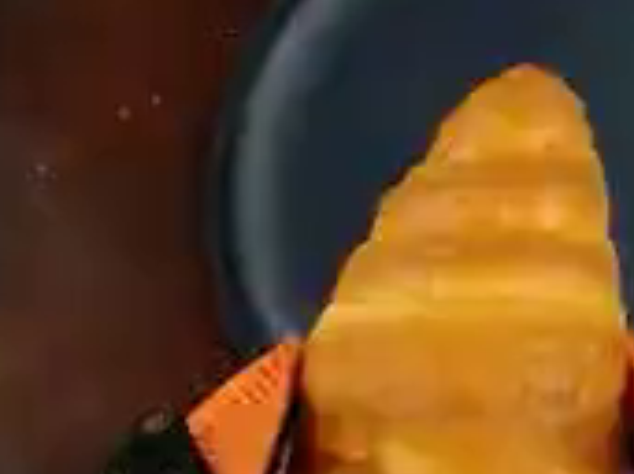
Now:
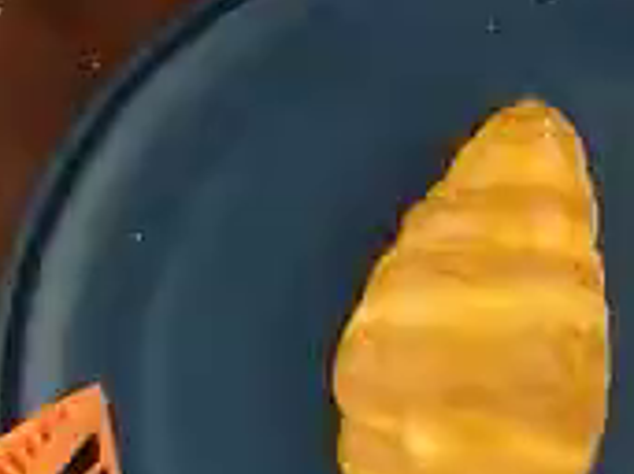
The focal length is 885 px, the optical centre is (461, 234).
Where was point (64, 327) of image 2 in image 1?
[264, 139]
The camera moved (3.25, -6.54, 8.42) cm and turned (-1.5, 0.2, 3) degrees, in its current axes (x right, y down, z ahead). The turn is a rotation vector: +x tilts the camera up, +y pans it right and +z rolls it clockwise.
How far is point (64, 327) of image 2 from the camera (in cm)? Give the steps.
Same point in image 1: (264, 139)
Lens distortion: small
Without the rotation = (264, 139) rotated by (1.5, -0.2, -3) degrees = (255, 126)
Shift in y = 126 - 327 = -201 px
Pixels from centre = 126 - 234 = -108 px
Depth = (focal length * move down - pixels from centre * move ahead) / shift = (885 * (-6.54) - (-108) * 8.42) / (-201) = (-5787.9 - (-909.36)) / (-201) = -4878.54 / (-201) = 24.3 cm
